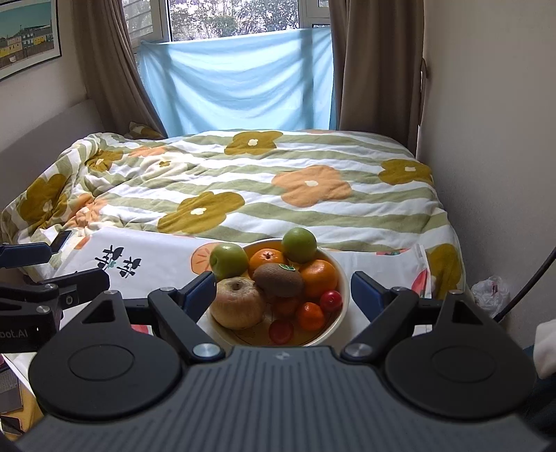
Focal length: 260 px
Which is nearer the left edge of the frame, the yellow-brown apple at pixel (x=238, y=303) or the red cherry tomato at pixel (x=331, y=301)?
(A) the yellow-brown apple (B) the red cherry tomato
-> A
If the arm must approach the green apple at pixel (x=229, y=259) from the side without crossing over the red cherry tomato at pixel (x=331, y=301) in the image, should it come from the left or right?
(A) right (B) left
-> B
